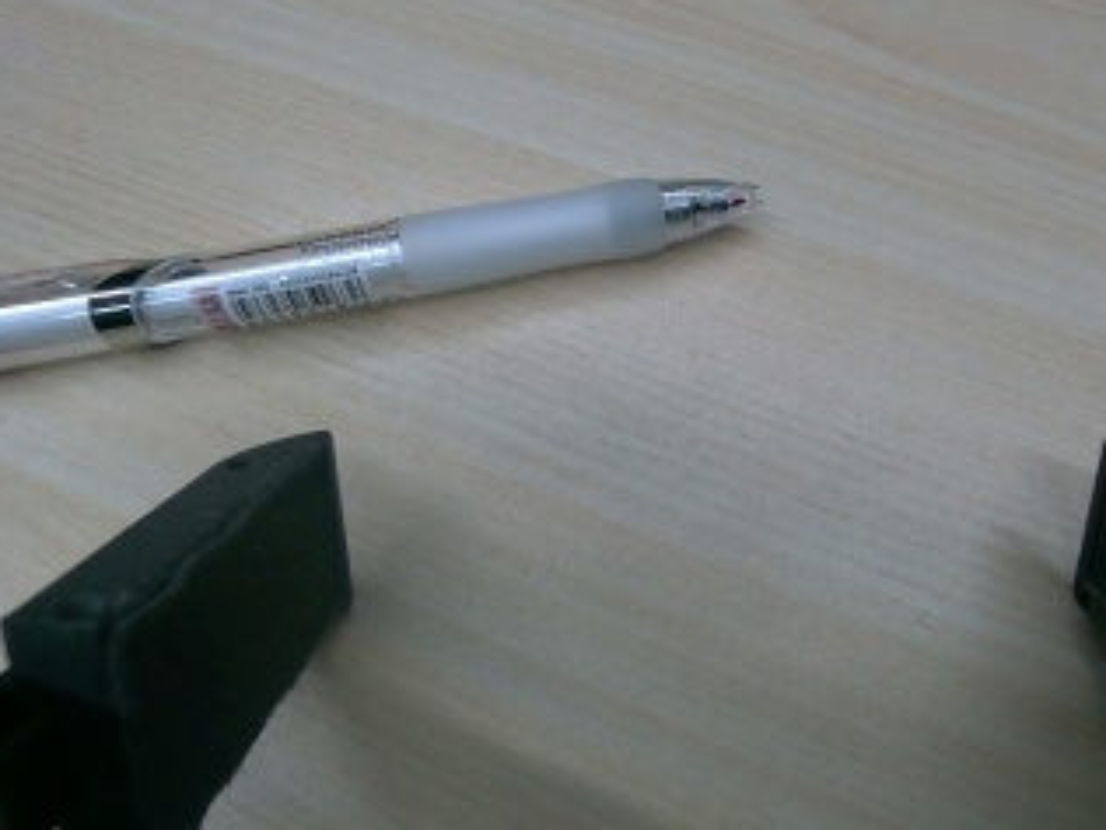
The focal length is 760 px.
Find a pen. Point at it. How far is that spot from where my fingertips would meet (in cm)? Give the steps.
Where the fingertips would meet: pixel (702, 453), depth ≈ 11.2 cm
Pen: pixel (19, 320), depth ≈ 10.9 cm
Ahead = object depth − fingertip depth = 10.9 − 11.2 = -0.3 cm
Right of the fingertips ≈ -9.9 cm
Down from the fingertips ≈ -1.9 cm
Total distance = √(ahead² + right² + down²) = √((-0.3)² + (-9.9)² + (-1.9)²) = 10.1 cm
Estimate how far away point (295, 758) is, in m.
0.09
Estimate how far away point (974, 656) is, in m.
0.10
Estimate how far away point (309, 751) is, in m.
0.09
